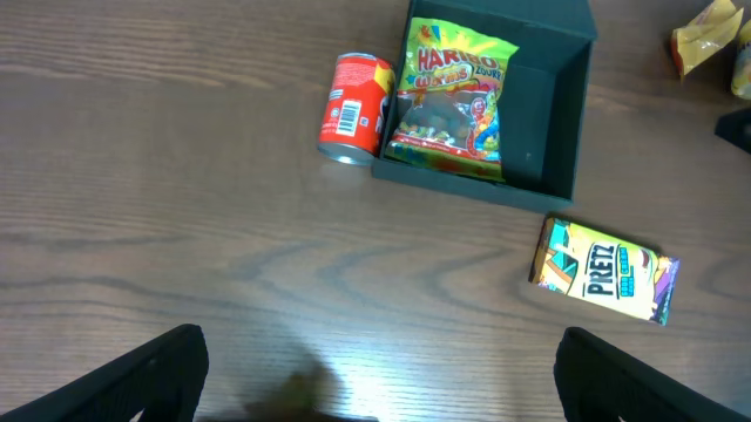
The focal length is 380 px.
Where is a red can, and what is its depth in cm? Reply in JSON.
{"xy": [364, 75], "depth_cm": 39.6}
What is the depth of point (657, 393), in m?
0.062
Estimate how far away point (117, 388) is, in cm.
6.6
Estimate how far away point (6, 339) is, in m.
0.408
